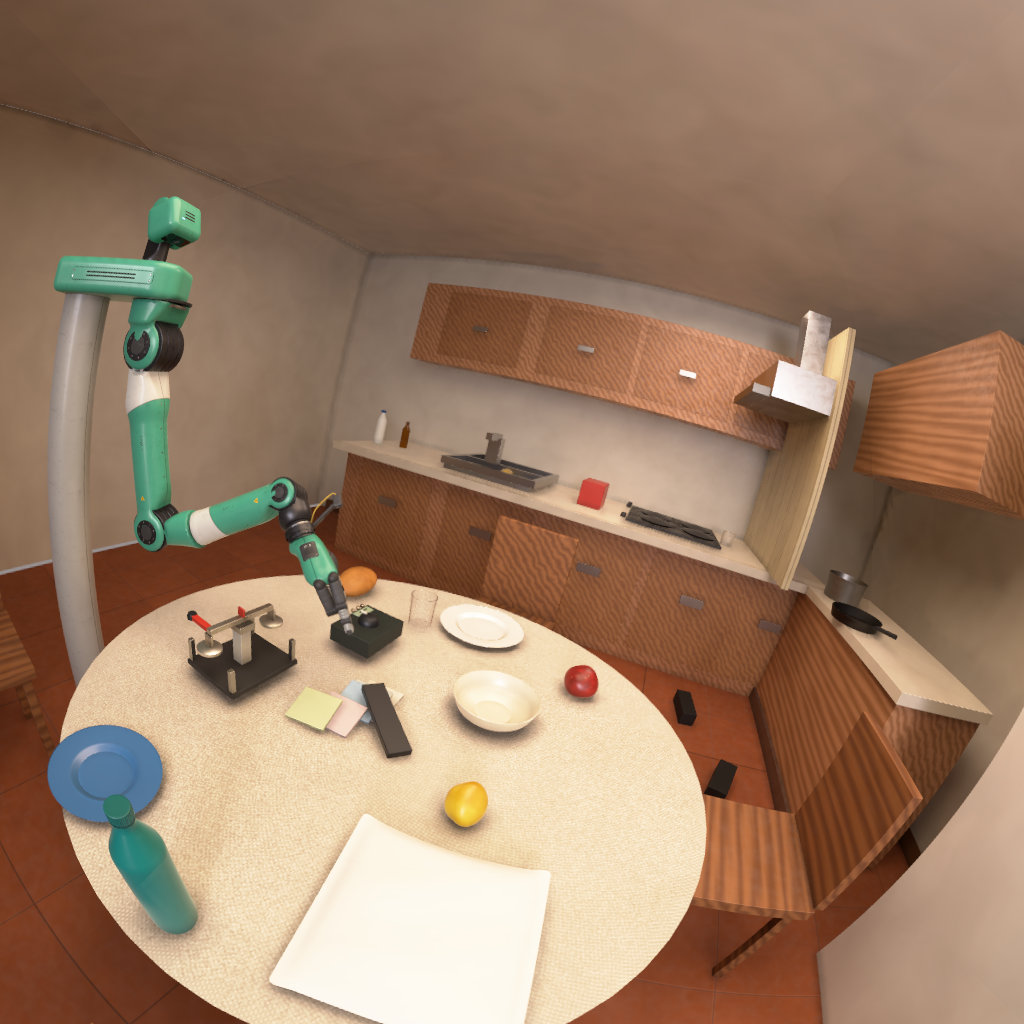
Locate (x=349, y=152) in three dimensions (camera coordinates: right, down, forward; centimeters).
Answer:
(-91.3, -201.9, 191.6)

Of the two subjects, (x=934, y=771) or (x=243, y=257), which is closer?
(x=934, y=771)

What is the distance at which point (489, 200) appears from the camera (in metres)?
2.414

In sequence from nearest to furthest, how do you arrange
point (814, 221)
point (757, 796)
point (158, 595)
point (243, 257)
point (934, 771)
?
point (934, 771) < point (814, 221) < point (757, 796) < point (158, 595) < point (243, 257)

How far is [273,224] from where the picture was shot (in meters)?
2.849

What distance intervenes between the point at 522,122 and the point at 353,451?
246.3 centimetres

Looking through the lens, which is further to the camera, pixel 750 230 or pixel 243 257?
pixel 243 257

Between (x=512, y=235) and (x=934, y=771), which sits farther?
(x=512, y=235)

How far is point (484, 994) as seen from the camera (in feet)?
1.077

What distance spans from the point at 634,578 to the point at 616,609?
245 mm

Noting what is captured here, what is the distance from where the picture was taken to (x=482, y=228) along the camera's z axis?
293.2 cm

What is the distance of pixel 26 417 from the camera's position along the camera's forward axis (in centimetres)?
156.9

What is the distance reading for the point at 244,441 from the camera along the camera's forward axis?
3.440 meters

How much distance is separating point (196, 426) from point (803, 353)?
420.0cm

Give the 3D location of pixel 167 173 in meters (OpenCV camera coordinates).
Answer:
(-2.256, -2.217, 1.814)

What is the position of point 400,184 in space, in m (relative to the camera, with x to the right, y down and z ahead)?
(-0.702, -2.062, 2.328)

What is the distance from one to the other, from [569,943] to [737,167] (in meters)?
2.412

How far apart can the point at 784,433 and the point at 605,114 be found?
2.376 m

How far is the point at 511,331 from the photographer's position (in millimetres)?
3337

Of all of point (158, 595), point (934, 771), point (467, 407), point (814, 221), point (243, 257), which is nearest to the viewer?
point (934, 771)

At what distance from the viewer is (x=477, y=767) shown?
79.6 cm

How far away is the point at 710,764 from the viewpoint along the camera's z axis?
1963 millimetres

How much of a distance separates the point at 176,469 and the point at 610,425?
135.29 inches
